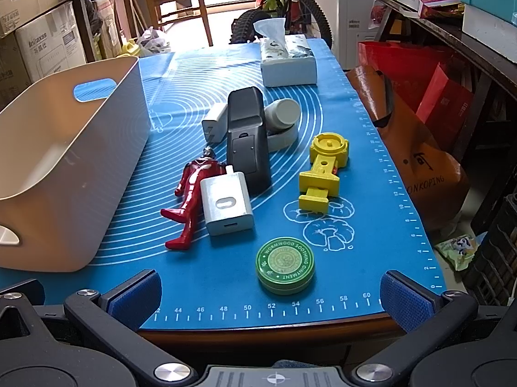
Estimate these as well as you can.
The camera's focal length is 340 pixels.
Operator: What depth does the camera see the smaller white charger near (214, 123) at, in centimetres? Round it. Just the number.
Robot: 43
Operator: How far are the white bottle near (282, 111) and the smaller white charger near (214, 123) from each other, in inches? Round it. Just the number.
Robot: 4
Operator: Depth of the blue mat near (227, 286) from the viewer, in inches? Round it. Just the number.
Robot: 11
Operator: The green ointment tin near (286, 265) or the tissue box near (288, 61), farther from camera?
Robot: tissue box
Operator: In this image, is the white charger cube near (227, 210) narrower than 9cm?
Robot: yes
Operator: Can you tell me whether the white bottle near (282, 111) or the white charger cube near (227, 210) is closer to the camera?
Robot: white charger cube
